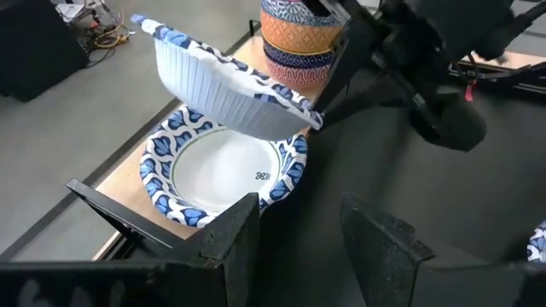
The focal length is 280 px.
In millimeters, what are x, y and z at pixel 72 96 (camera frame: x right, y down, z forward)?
(-1596, -467, 2148)

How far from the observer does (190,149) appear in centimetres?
34.5

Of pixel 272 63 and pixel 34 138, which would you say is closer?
pixel 272 63

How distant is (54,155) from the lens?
175.4 centimetres

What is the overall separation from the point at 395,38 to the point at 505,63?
682 millimetres

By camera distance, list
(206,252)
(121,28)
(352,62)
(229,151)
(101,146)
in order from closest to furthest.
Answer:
(206,252) < (352,62) < (229,151) < (101,146) < (121,28)

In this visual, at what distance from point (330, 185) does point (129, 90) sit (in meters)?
2.160

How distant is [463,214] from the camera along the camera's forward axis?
0.439m

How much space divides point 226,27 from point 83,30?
1504 millimetres

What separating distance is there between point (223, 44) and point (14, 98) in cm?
172.9

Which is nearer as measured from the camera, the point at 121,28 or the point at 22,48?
the point at 22,48

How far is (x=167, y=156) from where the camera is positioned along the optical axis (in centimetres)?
32.5

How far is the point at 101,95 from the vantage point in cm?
213.7

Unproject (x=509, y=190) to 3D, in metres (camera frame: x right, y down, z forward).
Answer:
(0.394, 0.058, 0.459)

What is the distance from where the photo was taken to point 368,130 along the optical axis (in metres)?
0.563

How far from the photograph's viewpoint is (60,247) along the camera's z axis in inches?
52.89

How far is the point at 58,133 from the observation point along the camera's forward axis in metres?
1.889
